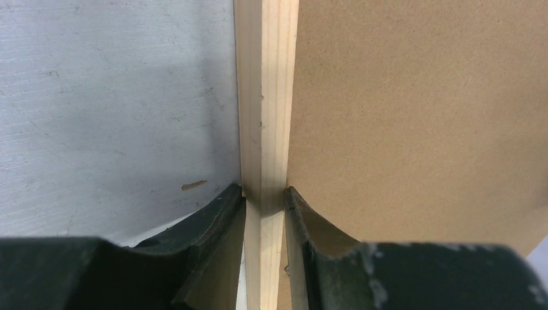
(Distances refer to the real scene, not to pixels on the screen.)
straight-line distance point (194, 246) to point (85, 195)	2.6 inches
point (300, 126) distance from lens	5.4 inches
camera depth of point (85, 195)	4.2 inches
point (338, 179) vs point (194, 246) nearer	point (194, 246)
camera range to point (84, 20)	3.2 inches
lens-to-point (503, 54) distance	6.6 inches
